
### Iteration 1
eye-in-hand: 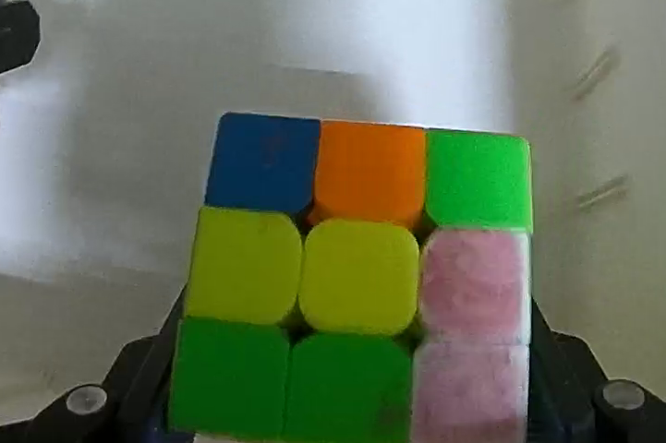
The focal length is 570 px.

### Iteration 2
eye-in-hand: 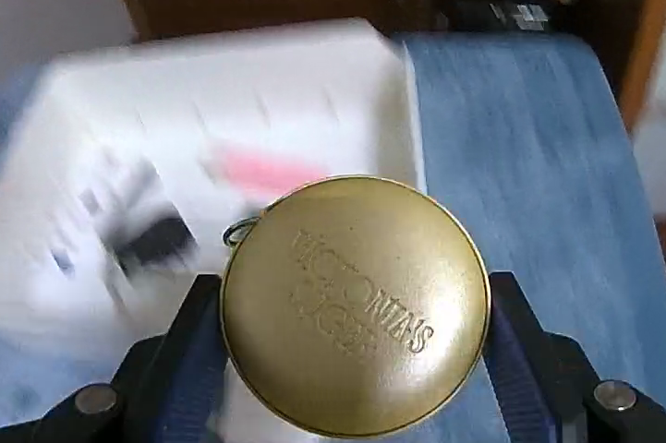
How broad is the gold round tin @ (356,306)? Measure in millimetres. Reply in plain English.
Side to side, the width of the gold round tin @ (356,306) is about 51 millimetres.

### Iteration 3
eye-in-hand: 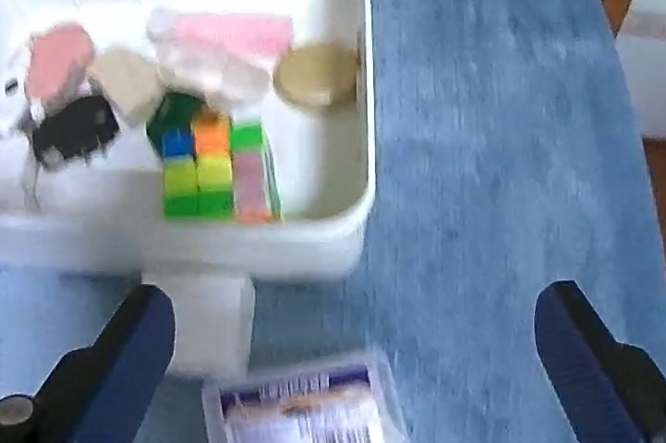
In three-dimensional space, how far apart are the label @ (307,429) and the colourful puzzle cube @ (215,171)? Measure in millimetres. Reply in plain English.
The 3D distance between the label @ (307,429) and the colourful puzzle cube @ (215,171) comes to 130 millimetres.
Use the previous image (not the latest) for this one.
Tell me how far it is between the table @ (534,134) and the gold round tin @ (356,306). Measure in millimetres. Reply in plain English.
The table @ (534,134) and the gold round tin @ (356,306) sit about 378 millimetres from each other.
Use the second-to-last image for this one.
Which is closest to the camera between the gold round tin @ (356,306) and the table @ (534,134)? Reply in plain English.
The gold round tin @ (356,306) and the table @ (534,134) differ in depth, and the closer of them is the gold round tin.
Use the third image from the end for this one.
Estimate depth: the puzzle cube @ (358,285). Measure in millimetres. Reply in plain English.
The depth of the puzzle cube @ (358,285) is 81 millimetres.
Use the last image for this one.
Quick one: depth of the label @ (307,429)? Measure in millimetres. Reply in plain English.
Looking through the camera, the label @ (307,429) is about 223 millimetres away.
